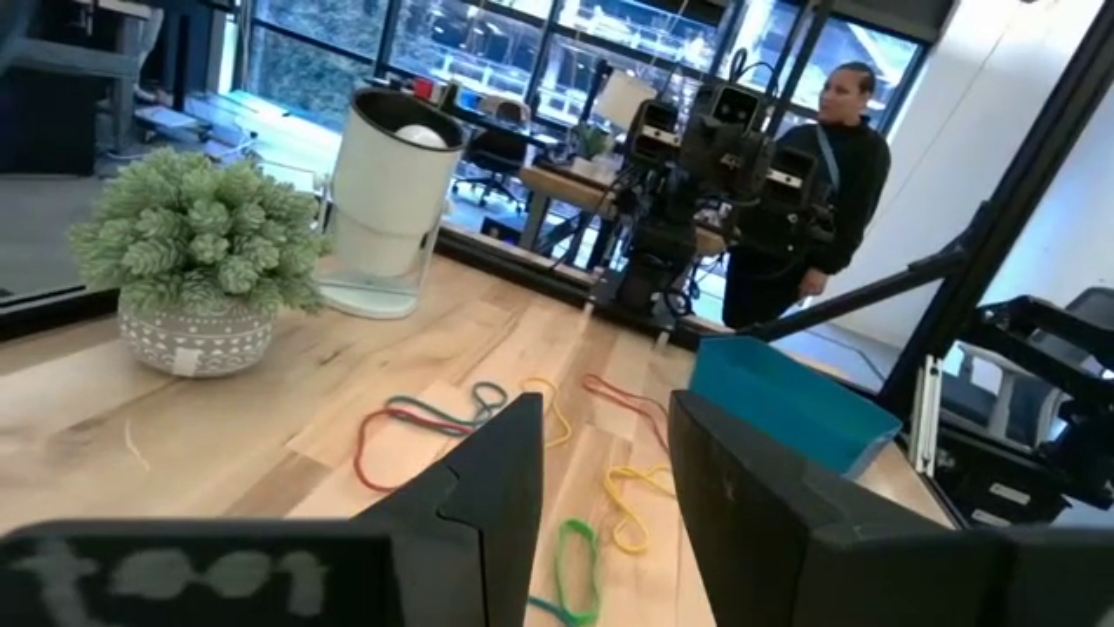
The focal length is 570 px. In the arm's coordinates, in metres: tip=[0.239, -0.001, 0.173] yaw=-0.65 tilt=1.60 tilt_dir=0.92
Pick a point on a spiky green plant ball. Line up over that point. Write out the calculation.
Spiky green plant ball: pixel (199, 237)
Going straight down, the gripper lands: below the image
Error right in the image ≈ -0.208 m
Error up in the image ≈ 0.230 m
Image right, in the arm's axes = (cos(yaw), sin(yaw)) = (cos(-0.65), sin(-0.65)) = (0.796, -0.605)
Image up, in the arm's axes = (-sin(yaw), cos(yaw)) = (0.605, 0.796)
Move = error right × image right + error up × image up = -0.208 × (0.796, -0.605) + 0.230 × (0.605, 0.796) = (-0.026, 0.309) m
New position = tip + move = (0.239, -0.001) + (-0.026, 0.309) = (0.213, 0.308) m
Distance to move = √((-0.026)² + 0.309²) = 0.310 m
Already lined up (within 0.02 m)? 0.310 ≥ 0.02, so no
